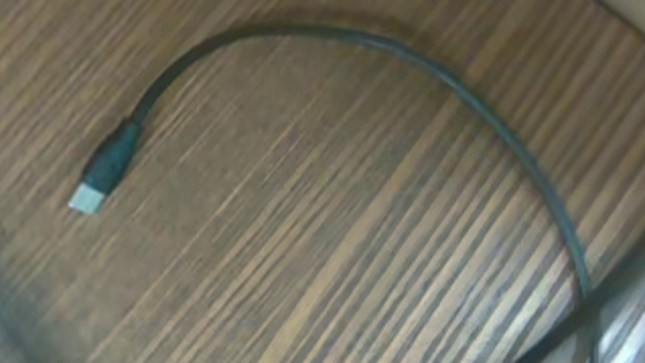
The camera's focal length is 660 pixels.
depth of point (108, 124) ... 17.8 cm
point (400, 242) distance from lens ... 19.2 cm
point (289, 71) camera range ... 18.8 cm
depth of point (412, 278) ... 19.3 cm
